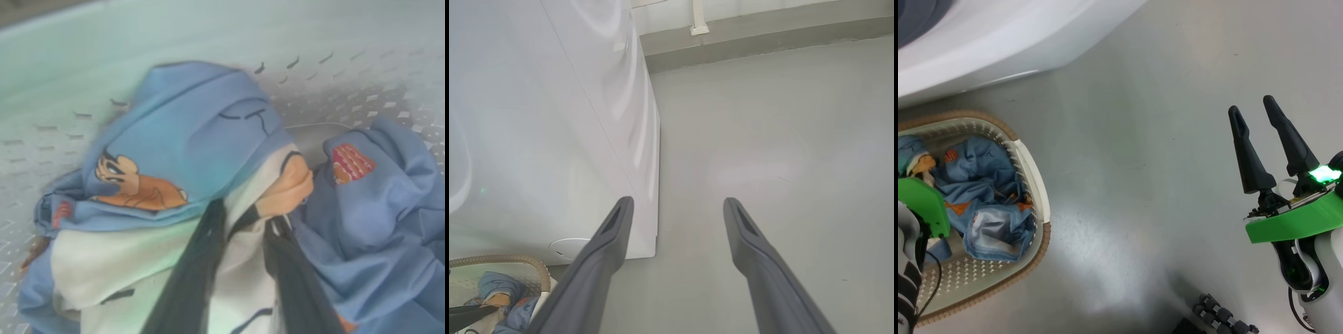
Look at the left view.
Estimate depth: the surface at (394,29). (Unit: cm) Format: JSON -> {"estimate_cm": 8.5}
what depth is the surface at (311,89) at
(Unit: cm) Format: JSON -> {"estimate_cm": 12.4}
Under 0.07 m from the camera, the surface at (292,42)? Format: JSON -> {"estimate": false}
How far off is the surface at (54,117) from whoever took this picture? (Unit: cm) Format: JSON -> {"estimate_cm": 10.1}
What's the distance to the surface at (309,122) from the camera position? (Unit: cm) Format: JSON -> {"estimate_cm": 15.4}
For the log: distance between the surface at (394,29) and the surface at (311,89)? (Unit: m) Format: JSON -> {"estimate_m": 0.044}
